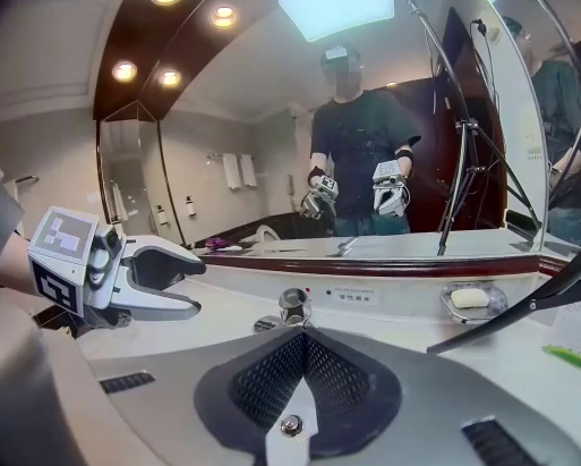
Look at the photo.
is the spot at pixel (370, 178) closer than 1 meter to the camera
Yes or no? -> Yes.
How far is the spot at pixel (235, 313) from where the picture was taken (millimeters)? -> 448 millimeters.
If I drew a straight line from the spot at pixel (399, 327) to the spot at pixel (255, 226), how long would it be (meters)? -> 1.872 meters.
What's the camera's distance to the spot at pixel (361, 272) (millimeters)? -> 301 millimeters.
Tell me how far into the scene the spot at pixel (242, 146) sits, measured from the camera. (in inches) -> 73.7 inches.
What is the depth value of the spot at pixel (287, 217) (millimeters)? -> 2121 millimeters.
